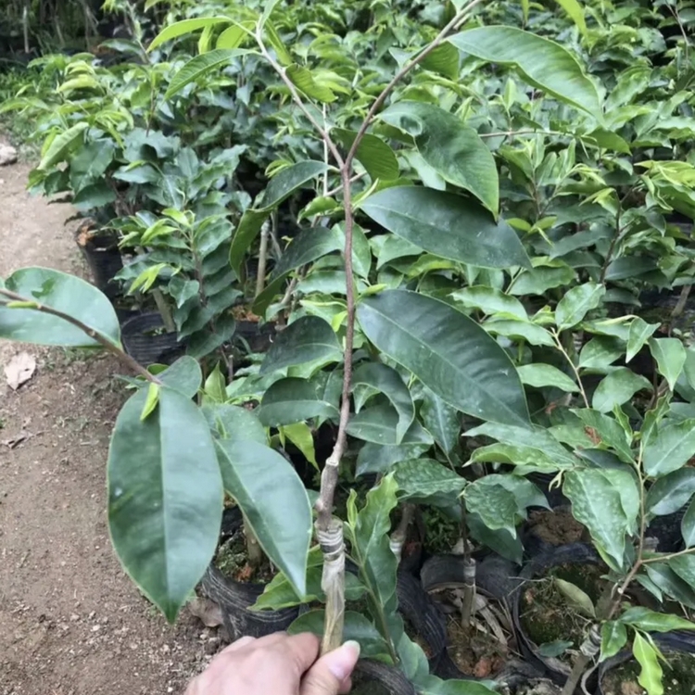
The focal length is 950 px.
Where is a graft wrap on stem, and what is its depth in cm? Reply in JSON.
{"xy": [333, 583], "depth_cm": 45.8}
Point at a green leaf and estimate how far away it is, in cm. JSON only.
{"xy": [163, 498], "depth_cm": 37.4}
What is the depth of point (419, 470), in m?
0.574
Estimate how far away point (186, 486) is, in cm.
37.7
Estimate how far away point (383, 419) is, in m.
0.533
